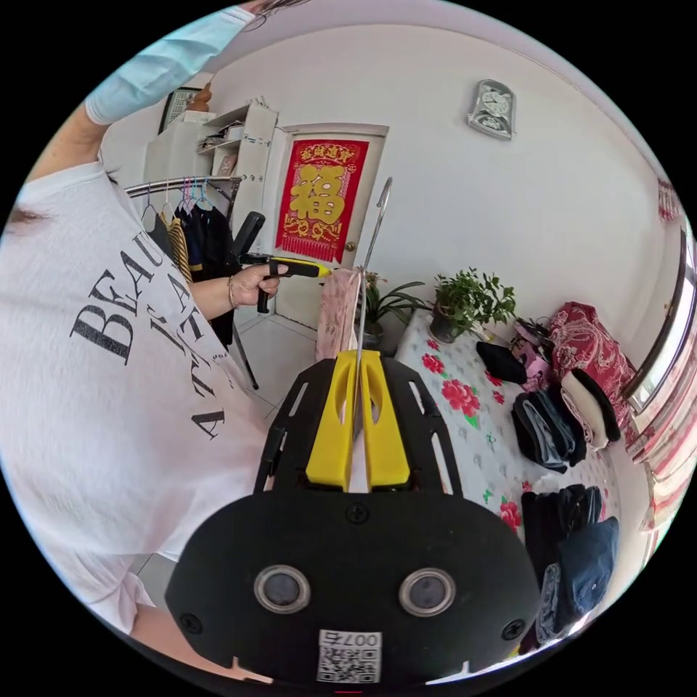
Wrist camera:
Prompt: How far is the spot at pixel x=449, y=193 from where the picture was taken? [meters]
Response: Roughly 0.977 m

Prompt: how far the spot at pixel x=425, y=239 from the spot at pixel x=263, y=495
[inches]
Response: Roughly 60.4 in

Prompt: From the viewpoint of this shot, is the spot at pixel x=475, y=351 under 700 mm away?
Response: No

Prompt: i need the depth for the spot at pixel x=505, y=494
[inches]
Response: Roughly 19.8 in

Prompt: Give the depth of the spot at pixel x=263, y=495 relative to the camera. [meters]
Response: Roughly 0.047 m

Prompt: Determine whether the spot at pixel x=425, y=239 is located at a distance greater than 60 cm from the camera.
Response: Yes

